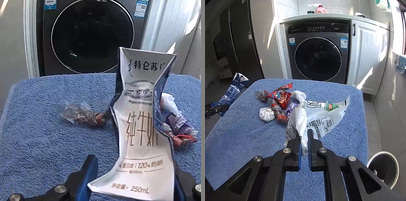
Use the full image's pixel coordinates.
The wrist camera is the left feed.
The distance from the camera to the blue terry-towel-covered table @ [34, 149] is 24.6 cm.
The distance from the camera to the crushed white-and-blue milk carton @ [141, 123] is 10.8 cm.
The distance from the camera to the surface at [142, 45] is 100.4 cm.
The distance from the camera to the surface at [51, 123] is 29.7 cm.
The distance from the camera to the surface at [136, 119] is 11.1 cm.
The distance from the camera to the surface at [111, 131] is 28.8 cm.
